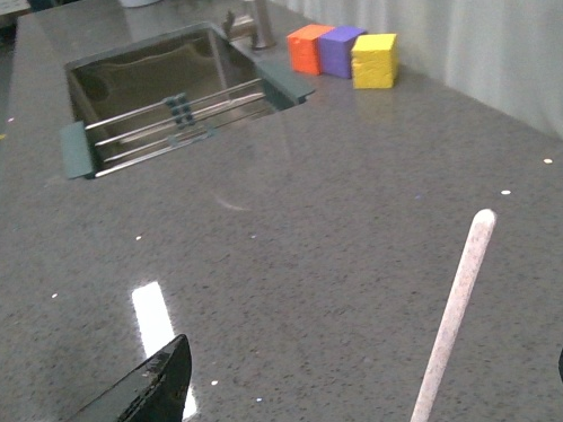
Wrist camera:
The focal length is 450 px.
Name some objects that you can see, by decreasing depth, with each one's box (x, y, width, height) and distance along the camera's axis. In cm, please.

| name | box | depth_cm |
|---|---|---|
| metal dish rack | [85, 78, 191, 98] | 78.4 |
| orange cube | [287, 24, 47, 52] | 74.3 |
| purple cube | [318, 26, 49, 53] | 70.6 |
| yellow cube | [351, 34, 47, 55] | 66.5 |

